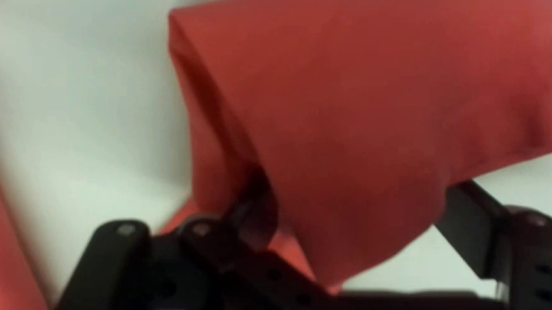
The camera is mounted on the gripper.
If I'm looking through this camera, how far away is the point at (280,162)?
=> around 13.0 centimetres
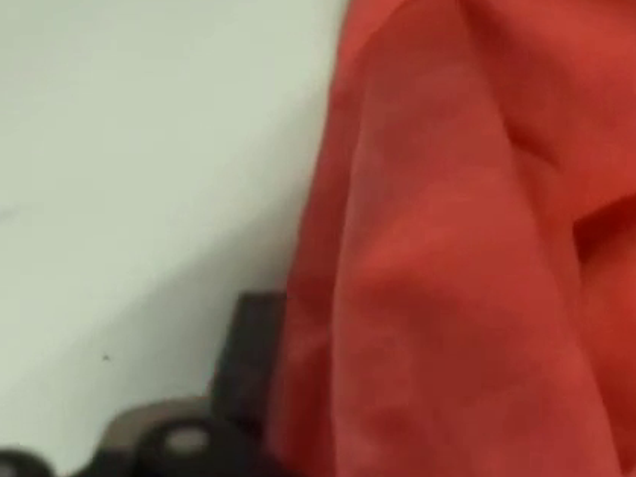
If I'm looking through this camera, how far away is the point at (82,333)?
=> around 32.0 centimetres
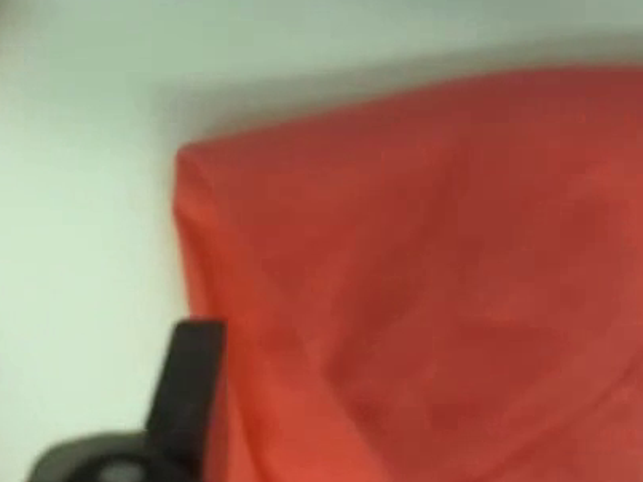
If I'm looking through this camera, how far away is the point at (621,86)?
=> around 20.4 centimetres
